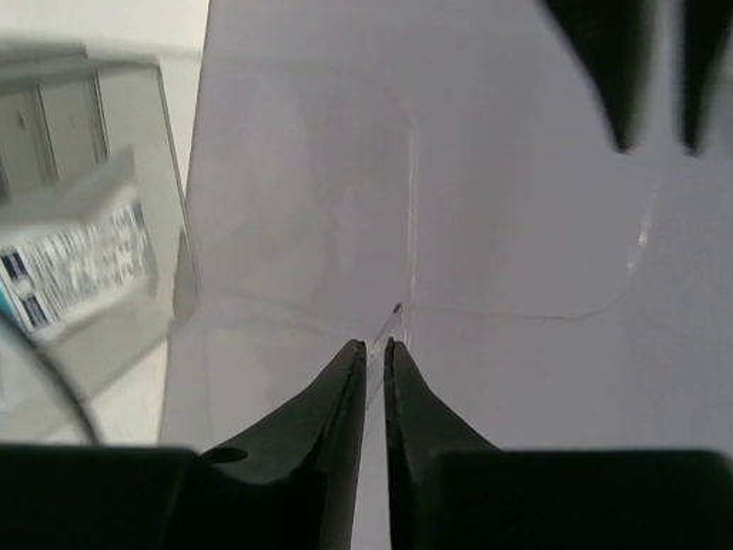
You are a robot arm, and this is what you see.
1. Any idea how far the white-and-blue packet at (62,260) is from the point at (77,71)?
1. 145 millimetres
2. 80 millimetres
1. 145 millimetres
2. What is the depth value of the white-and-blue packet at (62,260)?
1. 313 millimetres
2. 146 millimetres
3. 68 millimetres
1. 313 millimetres
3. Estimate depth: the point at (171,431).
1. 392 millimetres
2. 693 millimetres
2. 693 millimetres
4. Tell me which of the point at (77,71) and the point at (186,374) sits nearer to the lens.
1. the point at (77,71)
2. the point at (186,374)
1. the point at (77,71)
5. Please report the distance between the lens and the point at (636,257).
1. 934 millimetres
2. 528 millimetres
2. 528 millimetres
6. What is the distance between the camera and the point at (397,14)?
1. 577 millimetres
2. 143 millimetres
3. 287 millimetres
1. 577 millimetres
